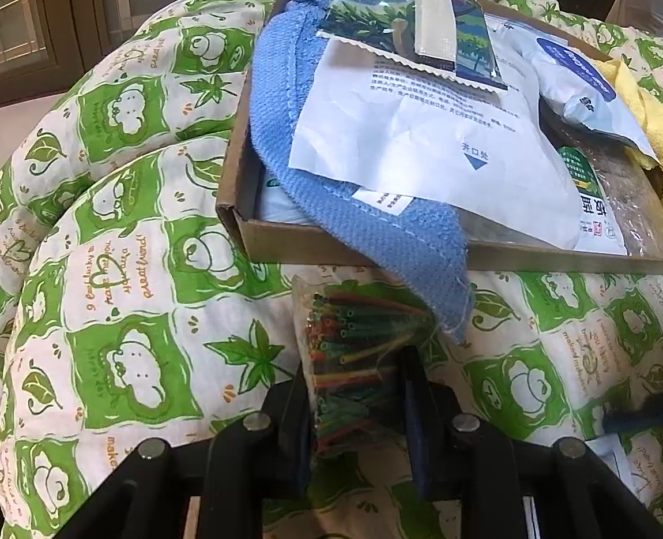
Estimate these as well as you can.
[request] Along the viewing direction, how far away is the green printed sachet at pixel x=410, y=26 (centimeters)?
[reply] 10.3 centimeters
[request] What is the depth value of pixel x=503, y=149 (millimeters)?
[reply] 109 millimeters
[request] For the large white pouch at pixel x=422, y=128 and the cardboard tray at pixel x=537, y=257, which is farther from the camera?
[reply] The cardboard tray
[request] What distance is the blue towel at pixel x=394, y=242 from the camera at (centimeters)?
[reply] 9.0 centimeters
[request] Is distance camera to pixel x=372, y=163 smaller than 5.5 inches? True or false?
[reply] True
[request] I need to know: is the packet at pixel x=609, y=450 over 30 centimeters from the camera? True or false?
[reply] False
